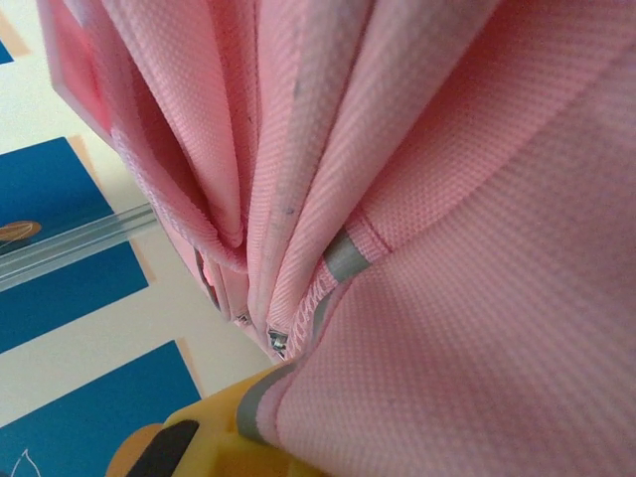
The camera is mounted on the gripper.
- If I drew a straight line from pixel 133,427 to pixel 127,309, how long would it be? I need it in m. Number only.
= 0.196
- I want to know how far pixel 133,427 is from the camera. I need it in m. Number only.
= 0.634
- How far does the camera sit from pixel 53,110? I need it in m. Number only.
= 0.430
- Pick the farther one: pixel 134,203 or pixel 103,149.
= pixel 134,203
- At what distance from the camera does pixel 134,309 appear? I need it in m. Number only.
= 0.692
